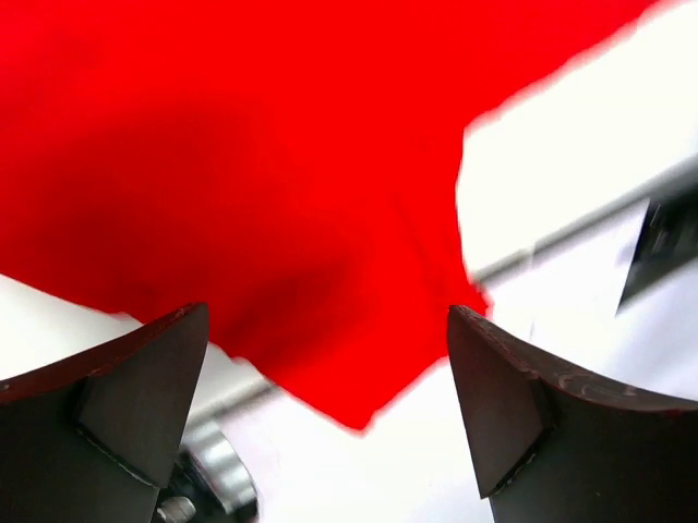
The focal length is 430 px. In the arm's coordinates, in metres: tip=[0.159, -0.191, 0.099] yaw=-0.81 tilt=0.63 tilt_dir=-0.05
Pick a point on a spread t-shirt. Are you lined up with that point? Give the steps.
Spread t-shirt: at (252, 185)
Where the gripper would land if lowered straight down: (254, 233)
Offset right in the image ≈ 0.000 m
Offset up in the image ≈ 0.025 m
Image right, in the arm's axes = (cos(yaw), sin(yaw)) = (cos(-0.81), sin(-0.81)) = (0.689, -0.724)
Image up, in the arm's axes = (-sin(yaw), cos(yaw)) = (0.724, 0.689)
Move = offset right × image right + offset up × image up = 0.000 × (0.689, -0.724) + 0.025 × (0.724, 0.689) = (0.018, 0.017) m
Goal = tip + move = (0.159, -0.191) + (0.018, 0.017) = (0.177, -0.174) m
Length of the move = √(0.018² + 0.017²) = 0.025 m
Lined up (within 0.02 m)? 0.025 ≥ 0.02, so no
